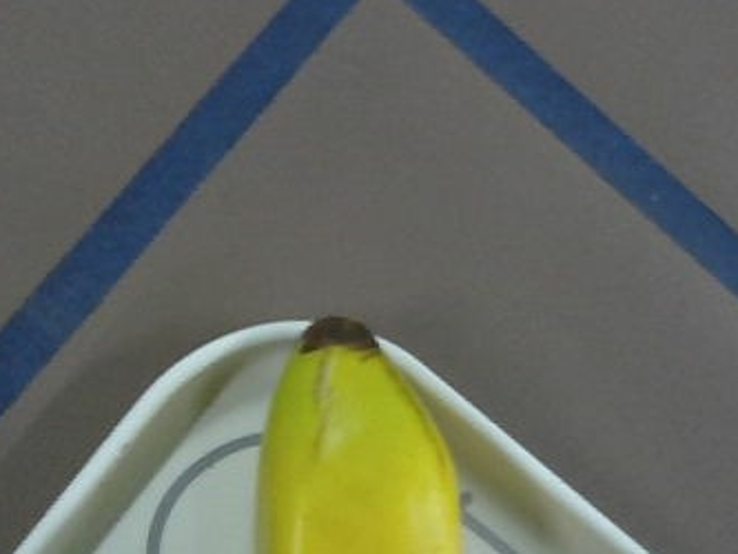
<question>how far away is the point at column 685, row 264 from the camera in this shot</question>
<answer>0.204 m</answer>
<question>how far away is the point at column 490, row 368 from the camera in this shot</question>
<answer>0.195 m</answer>
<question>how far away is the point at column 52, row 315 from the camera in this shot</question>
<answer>0.179 m</answer>
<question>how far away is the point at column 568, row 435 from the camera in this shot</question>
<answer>0.198 m</answer>
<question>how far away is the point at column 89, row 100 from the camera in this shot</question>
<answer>0.181 m</answer>
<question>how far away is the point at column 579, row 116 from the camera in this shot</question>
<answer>0.200 m</answer>
